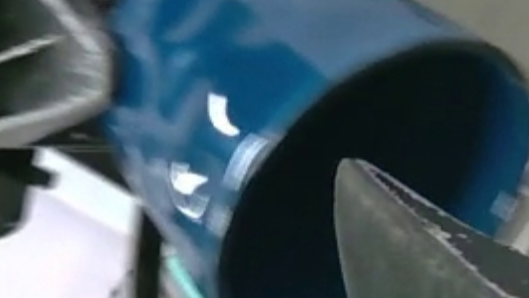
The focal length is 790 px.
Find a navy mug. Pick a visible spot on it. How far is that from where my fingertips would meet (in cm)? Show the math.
Where the fingertips would meet: pixel (145, 175), depth ≈ 14.9 cm
Navy mug: pixel (270, 63), depth ≈ 16.2 cm
Forward = object depth − fingertip depth = 16.2 − 14.9 = 1.3 cm
Right of the fingertips ≈ 2.5 cm
Down from the fingertips ≈ -2.1 cm
Distance = √(forward² + right² + down²) = √(1.3² + 2.5² + (-2.1)²) = 3.5 cm
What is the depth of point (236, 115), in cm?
16.0
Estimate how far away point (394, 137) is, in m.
0.21
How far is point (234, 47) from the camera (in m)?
0.17
